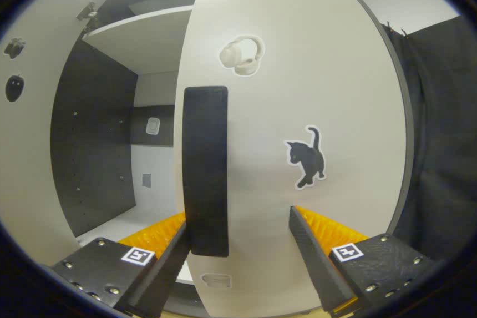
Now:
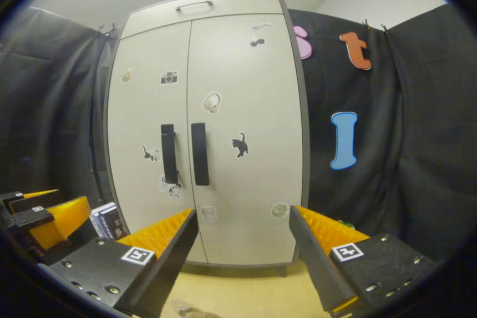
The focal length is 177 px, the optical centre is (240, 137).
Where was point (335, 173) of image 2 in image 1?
hidden
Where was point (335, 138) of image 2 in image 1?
hidden
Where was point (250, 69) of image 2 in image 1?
[315, 15]
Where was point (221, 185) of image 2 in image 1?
[250, 245]
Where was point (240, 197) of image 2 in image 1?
[287, 261]
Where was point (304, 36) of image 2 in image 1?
hidden
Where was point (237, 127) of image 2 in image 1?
[303, 114]
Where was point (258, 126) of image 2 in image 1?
[344, 114]
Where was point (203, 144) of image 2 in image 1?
[219, 152]
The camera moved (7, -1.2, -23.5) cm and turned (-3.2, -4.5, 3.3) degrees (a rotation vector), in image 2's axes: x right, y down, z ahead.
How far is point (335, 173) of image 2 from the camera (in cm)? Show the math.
In image 1: hidden, so can't triangulate
Depth: about 72.6 cm
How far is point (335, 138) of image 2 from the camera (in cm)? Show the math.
In image 1: hidden, so can't triangulate
Depth: about 72.0 cm
